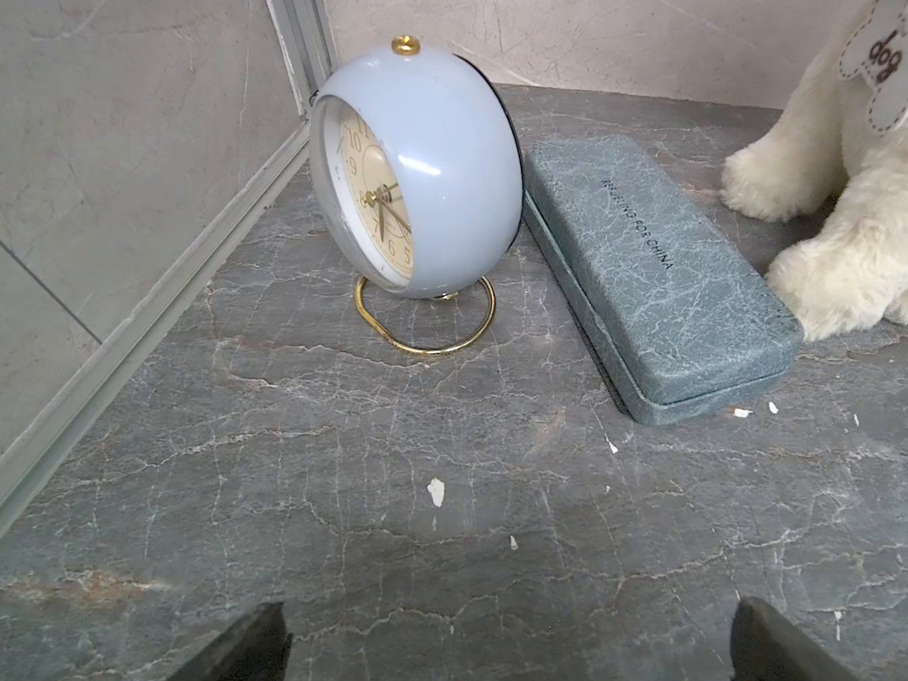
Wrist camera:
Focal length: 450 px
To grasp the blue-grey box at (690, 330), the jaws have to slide right.
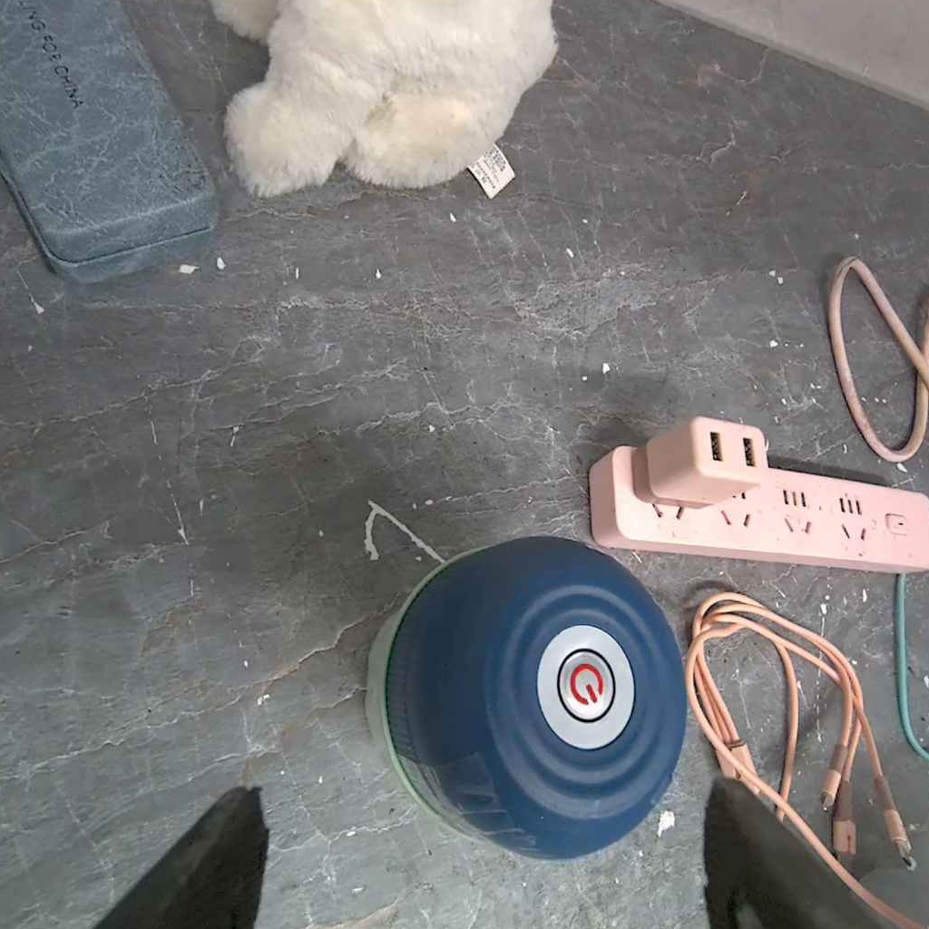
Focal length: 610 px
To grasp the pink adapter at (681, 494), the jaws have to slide right.
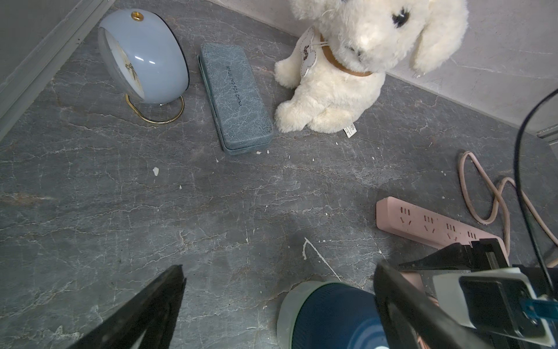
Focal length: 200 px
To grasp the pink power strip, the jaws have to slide right.
